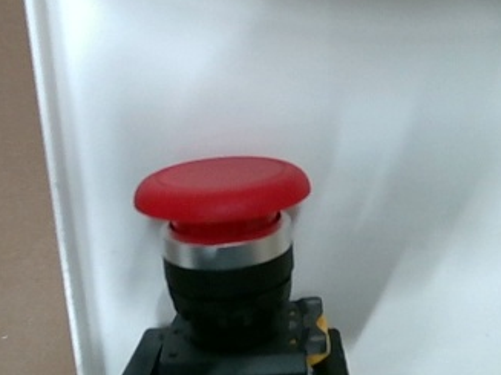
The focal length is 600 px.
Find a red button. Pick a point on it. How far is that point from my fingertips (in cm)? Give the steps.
Where the fingertips would meet: at (241, 360), depth ~ 16.4 cm
Red button: at (218, 199), depth ~ 13.0 cm
Forward = object depth - fingertip depth = 13.0 - 16.4 = -3.4 cm
Right of the fingertips ~ -0.3 cm
Down from the fingertips ~ -4.8 cm
Straight-line distance = sqrt(forward**2 + right**2 + down**2) = sqrt((-3.4)**2 + (-0.3)**2 + (-4.8)**2) = 5.9 cm
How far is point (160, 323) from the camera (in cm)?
16.4
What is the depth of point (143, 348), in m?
0.146
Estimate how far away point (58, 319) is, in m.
0.334
